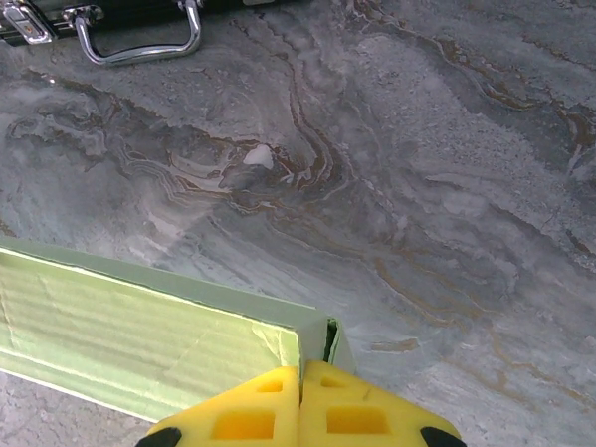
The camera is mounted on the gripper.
How much approach distance remains between the fingertips and the metal handle at <81, 17>? Give it in cm.
=> Approximately 28.7 centimeters.
How much approach distance remains between the fingertips and the pale green paper box at <145, 342>? Give it in cm.
=> Approximately 2.4 centimeters.
Left or right: where is the pale green paper box at <145, 342> relative to the jaws?
=> Left.
Tell me whether the metal handle at <81, 17> is left or right of the end effector.
=> Left.
Looking at the wrist camera feed, what's the up/down separation between the metal handle at <81, 17> and the gripper's pointing line? Give it in cm.
=> Up 10.2 centimeters.
